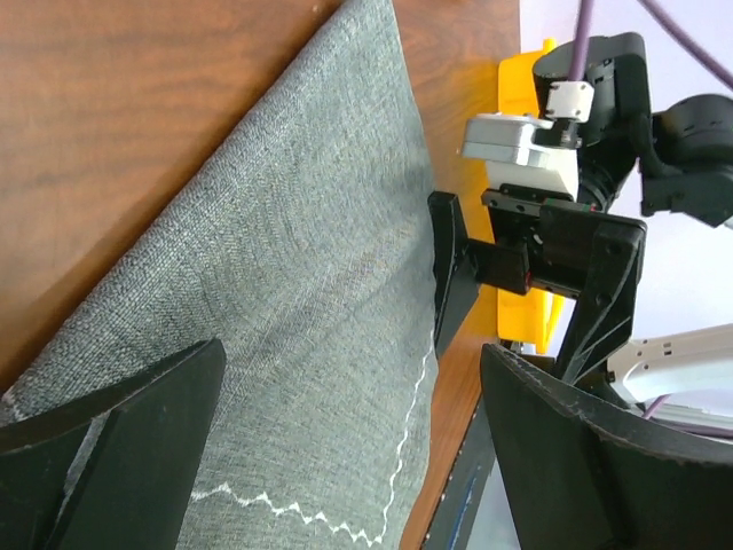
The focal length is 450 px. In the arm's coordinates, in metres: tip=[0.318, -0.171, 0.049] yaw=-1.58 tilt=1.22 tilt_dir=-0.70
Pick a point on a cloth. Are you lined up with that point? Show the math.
Cloth: at (291, 254)
Spot straight below the gripper: (257, 341)
Gap right in the image ≈ 0.020 m
Gap up in the image ≈ 0.033 m
Image right, in the arm's axes = (cos(yaw), sin(yaw)) = (cos(-1.58), sin(-1.58)) = (-0.009, -1.000)
Image up, in the arm's axes = (-sin(yaw), cos(yaw)) = (1.000, -0.009)
Move = gap right · image right + gap up · image up = 0.020 · (-0.009, -1.000) + 0.033 · (1.000, -0.009) = (0.033, -0.020) m
Goal = tip + move = (0.318, -0.171) + (0.033, -0.020) = (0.351, -0.191) m
Length of the move = √(0.033² + (-0.020)²) = 0.039 m
Lined up (within 0.02 m)? 0.039 ≥ 0.02, so no
